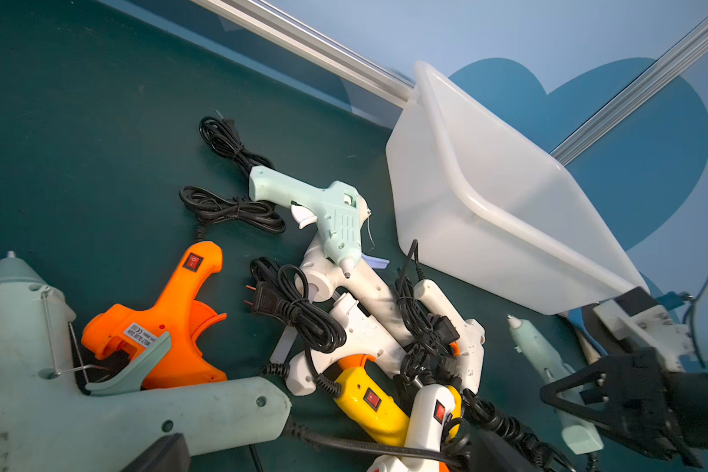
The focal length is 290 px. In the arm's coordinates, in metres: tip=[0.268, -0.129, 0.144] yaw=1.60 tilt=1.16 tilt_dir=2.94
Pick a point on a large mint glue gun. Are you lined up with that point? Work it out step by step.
Large mint glue gun: pixel (11, 373)
Going straight down, the gripper lands at: (241, 461)
Error right in the picture ≈ -0.119 m
Error up in the picture ≈ 0.026 m
Picture right, in the arm's axes = (cos(yaw), sin(yaw)) = (cos(1.60), sin(1.60)) = (-0.029, 1.000)
Picture up, in the arm's axes = (-sin(yaw), cos(yaw)) = (-1.000, -0.029)
Move = error right * picture right + error up * picture up = -0.119 * (-0.029, 1.000) + 0.026 * (-1.000, -0.029) = (-0.023, -0.120) m
Target = tip + move = (0.268, -0.129) + (-0.023, -0.120) = (0.245, -0.249) m
Distance to move = sqrt((-0.023)^2 + (-0.120)^2) = 0.122 m
Lined up (within 0.02 m)? 0.122 >= 0.02, so no
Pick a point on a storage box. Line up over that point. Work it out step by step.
Storage box: pixel (485, 207)
Going straight down, the gripper lands at: (241, 461)
Error right in the picture ≈ 0.164 m
Error up in the picture ≈ 0.184 m
Picture right, in the arm's axes = (cos(yaw), sin(yaw)) = (cos(1.60), sin(1.60)) = (-0.029, 1.000)
Picture up, in the arm's axes = (-sin(yaw), cos(yaw)) = (-1.000, -0.029)
Move = error right * picture right + error up * picture up = 0.164 * (-0.029, 1.000) + 0.184 * (-1.000, -0.029) = (-0.189, 0.159) m
Target = tip + move = (0.268, -0.129) + (-0.189, 0.159) = (0.079, 0.030) m
Distance to move = sqrt((-0.189)^2 + 0.159^2) = 0.247 m
Lined up to begin with (within 0.02 m)? 0.247 >= 0.02, so no
